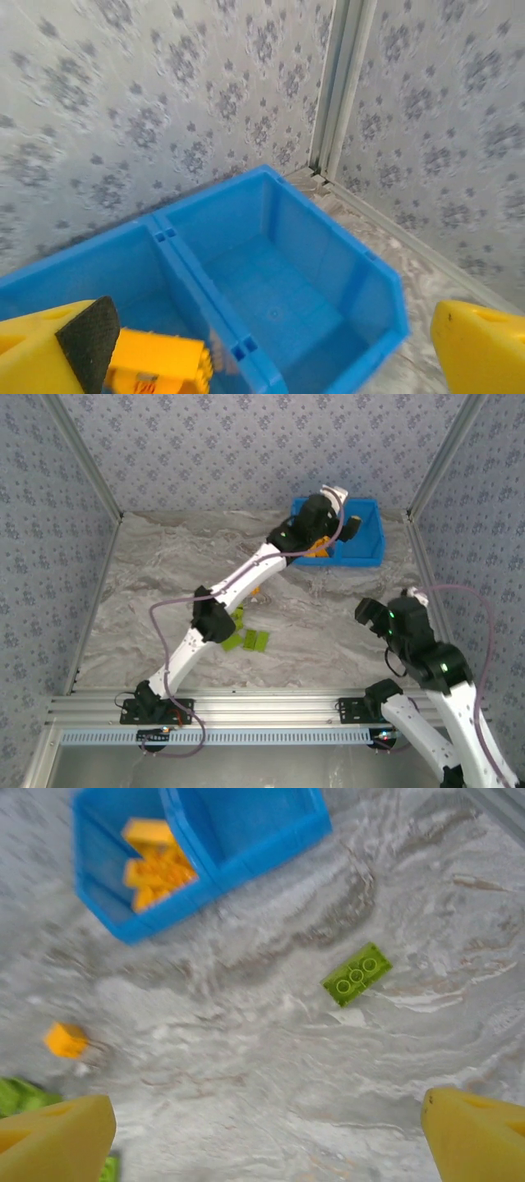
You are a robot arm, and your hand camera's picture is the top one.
Depth estimate for the spot at <357, 300>, please. Spell it out.
thirty-four centimetres
What's the 3D distance the blue bin seen at <385, 302> to the divider seen at <197, 287>? Spell it out.
eighteen centimetres
Give the depth of the blue bin seen at <385, 302> relative to the camera. Spell it out.
thirty-one centimetres
camera to the divider seen at <197, 287> distance pls
Spell it out.
twenty-seven centimetres
